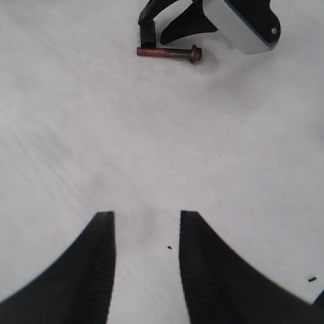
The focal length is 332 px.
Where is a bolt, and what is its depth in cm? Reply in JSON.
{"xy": [168, 52], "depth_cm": 37.0}
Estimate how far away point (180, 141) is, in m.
0.34
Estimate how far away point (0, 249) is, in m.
0.27
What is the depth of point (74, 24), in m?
0.38
